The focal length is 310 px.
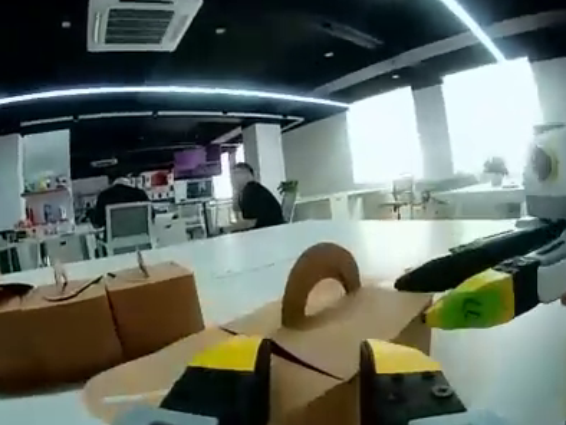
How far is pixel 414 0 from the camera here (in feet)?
7.88

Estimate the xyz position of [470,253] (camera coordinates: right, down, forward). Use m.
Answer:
(0.126, 0.029, 0.176)

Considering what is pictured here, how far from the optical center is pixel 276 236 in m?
1.06

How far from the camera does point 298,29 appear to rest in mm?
2963

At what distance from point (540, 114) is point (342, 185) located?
3.62m

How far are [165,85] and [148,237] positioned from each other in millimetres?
2206

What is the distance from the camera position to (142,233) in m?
2.59

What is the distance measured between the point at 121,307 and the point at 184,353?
0.17m

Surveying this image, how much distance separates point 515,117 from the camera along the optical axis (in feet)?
10.38

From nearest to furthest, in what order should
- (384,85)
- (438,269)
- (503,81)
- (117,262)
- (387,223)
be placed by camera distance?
(438,269) → (117,262) → (387,223) → (503,81) → (384,85)

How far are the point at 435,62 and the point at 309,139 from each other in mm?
2852

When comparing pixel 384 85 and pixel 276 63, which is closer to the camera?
pixel 276 63

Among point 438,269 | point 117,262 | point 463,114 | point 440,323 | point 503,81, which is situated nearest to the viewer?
point 440,323

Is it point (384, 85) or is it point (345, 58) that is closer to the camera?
point (345, 58)

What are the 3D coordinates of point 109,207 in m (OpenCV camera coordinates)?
(-1.505, -0.032, 2.321)

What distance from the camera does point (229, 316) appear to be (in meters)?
0.39

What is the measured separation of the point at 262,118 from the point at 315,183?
1.63 meters

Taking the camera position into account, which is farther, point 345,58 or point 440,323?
point 345,58

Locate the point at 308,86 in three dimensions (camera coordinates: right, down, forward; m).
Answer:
(0.399, -2.102, 4.758)

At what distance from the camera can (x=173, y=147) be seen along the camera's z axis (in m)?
5.65

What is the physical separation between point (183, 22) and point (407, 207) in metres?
3.88

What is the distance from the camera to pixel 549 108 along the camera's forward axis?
8.919 feet

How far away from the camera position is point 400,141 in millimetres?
4587
